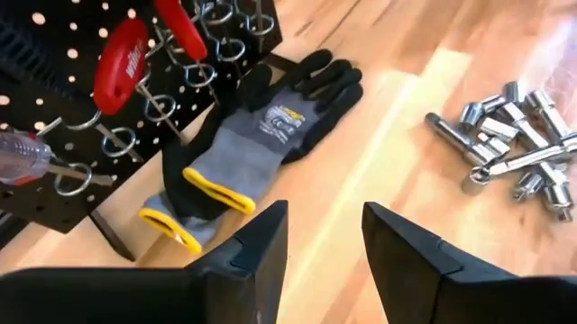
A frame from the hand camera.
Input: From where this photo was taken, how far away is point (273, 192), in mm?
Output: ~273 mm.
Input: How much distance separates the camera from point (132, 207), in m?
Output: ~0.291 m.
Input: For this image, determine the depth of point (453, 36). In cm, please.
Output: ~34.0 cm.
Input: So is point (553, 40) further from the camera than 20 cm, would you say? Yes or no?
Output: Yes.
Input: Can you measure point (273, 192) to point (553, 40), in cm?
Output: ~33.8 cm.
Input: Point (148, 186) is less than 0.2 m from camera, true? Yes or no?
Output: No.
